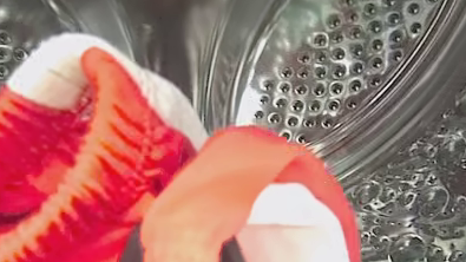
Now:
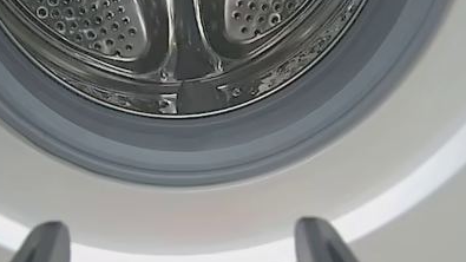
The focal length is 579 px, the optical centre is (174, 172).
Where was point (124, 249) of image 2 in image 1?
out of view
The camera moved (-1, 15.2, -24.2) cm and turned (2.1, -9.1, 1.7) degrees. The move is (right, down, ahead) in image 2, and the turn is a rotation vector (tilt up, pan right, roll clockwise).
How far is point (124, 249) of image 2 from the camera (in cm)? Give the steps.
In image 1: out of view, so can't triangulate
Depth ≈ 45.6 cm
